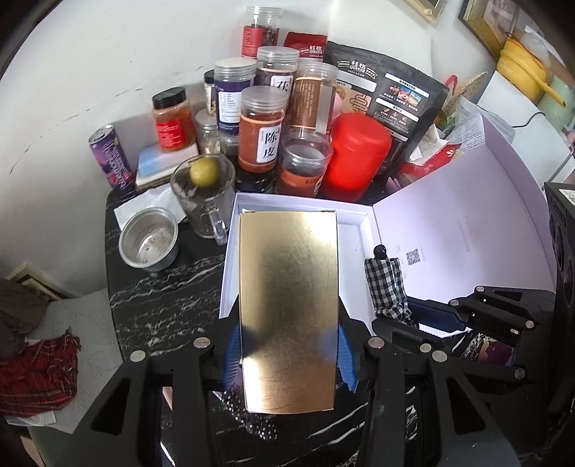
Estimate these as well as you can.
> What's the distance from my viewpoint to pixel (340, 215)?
364 millimeters
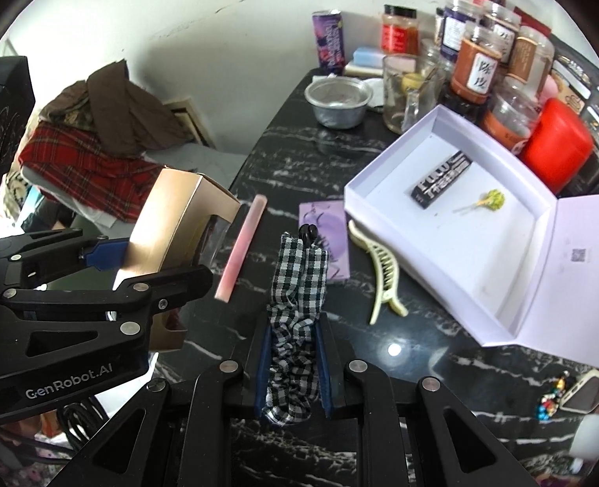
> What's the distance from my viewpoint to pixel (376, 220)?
219 millimeters
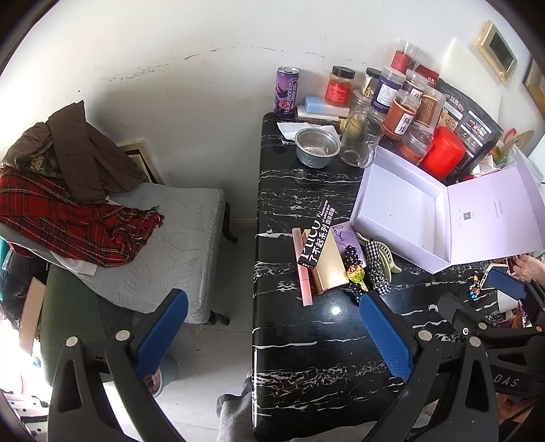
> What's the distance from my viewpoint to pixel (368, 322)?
97 millimeters
